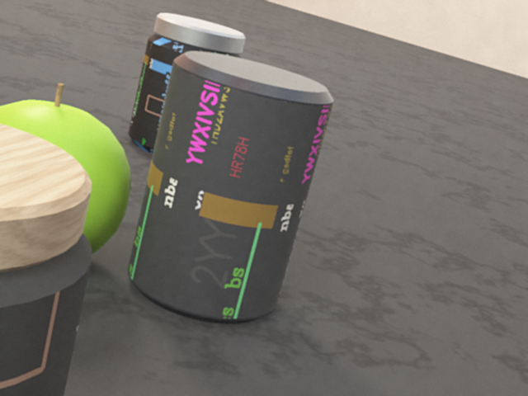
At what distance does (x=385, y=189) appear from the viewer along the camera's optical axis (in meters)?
0.70

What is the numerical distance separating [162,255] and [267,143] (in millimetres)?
69

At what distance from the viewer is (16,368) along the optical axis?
0.584 ft

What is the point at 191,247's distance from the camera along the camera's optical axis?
352 mm

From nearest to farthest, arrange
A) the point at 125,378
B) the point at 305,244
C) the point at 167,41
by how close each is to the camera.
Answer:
the point at 125,378 < the point at 305,244 < the point at 167,41

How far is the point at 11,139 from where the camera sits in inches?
8.41

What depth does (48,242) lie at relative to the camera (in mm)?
178

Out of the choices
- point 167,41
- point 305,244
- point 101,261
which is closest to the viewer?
point 101,261

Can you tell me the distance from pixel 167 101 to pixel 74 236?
0.18m

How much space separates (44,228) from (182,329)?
0.18m

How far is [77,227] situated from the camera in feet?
0.62

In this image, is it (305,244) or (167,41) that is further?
(167,41)

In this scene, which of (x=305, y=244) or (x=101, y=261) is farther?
(x=305, y=244)

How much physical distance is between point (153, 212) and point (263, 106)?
0.235 feet

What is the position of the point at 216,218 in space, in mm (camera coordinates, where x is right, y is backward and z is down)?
(-20, -347, 9)

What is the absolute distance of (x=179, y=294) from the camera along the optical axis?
0.36 m

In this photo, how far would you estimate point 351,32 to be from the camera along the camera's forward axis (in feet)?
9.17

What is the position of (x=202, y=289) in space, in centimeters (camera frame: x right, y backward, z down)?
(-2.7, -35.6, 4.0)

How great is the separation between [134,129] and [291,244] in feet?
0.91

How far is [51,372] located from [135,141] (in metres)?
0.44

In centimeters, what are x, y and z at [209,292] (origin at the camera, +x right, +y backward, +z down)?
(-2.4, -35.6, 4.1)

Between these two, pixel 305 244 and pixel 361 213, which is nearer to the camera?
pixel 305 244

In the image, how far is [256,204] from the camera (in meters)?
0.35
